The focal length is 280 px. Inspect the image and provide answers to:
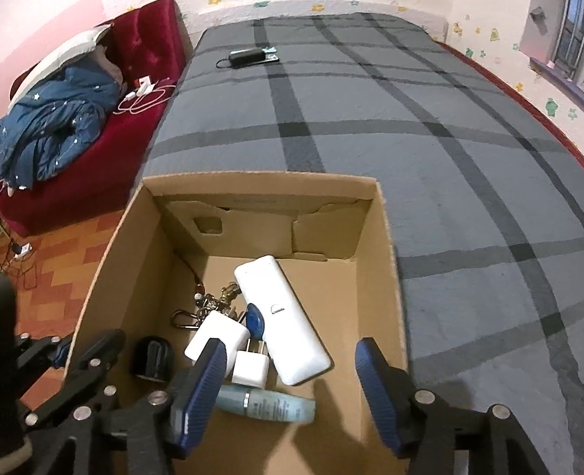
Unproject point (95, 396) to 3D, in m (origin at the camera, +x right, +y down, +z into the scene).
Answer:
(-0.108, 0.082, 0.102)

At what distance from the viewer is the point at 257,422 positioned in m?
0.201

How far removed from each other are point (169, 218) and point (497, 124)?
778 millimetres

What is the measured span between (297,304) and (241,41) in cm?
114.7

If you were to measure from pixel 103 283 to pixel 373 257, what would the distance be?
0.217 m

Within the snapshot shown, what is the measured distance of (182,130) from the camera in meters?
0.497

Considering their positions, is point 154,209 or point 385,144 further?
point 385,144

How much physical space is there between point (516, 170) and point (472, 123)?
0.565ft

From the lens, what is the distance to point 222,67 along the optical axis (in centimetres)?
74.2

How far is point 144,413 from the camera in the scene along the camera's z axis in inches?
2.47

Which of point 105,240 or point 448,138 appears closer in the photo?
point 448,138

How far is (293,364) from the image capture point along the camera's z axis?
0.218m

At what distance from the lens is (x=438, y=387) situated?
0.212m

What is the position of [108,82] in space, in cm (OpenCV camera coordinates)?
(-90.9, -82.2, 99.9)

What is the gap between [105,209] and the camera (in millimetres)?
1165

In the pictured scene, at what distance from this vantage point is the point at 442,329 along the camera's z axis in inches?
9.77

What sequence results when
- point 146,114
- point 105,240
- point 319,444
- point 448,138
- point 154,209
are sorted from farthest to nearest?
point 105,240, point 146,114, point 448,138, point 154,209, point 319,444

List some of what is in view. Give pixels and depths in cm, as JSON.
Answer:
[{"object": "bed", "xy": [454, 163], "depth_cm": 42.3}, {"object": "long white remote", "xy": [293, 333], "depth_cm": 23.4}, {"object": "blue key fob", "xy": [255, 320], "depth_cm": 24.2}]
